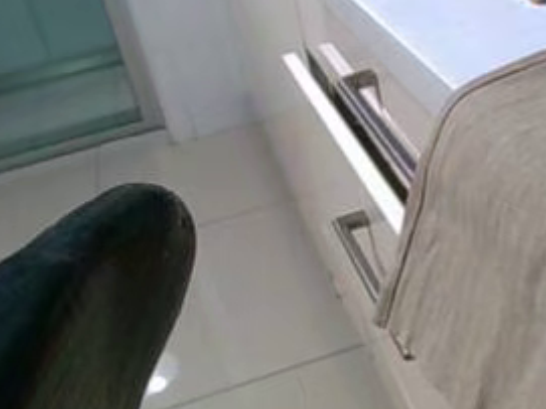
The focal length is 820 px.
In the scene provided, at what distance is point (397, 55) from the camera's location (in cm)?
51.7

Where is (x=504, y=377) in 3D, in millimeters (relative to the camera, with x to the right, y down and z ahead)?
(105, 79, 363)

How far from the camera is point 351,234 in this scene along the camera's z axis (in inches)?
30.19

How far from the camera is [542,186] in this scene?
0.332 metres

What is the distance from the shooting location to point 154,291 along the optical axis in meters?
0.096

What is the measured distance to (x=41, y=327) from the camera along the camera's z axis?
0.070 metres

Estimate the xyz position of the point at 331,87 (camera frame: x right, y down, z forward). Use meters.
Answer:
(0.062, -0.122, 0.846)

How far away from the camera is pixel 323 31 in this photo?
77.7cm

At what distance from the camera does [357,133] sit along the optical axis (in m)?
0.772

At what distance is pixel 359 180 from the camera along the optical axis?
2.383ft

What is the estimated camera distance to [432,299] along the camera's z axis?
1.407 ft

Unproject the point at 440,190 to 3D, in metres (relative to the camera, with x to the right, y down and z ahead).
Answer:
(0.088, -0.007, 0.419)
